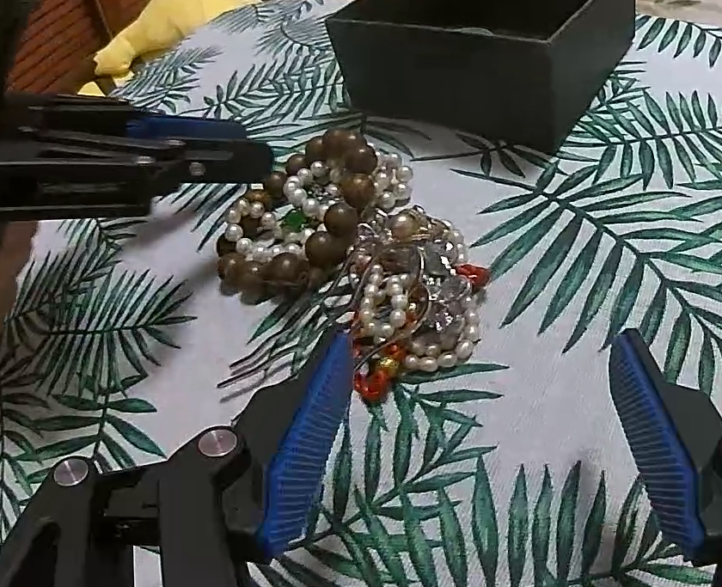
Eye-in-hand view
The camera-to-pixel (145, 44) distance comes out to 0.701 metres.
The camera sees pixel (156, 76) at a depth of 0.432 metres.
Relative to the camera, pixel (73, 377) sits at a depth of 0.223 metres.
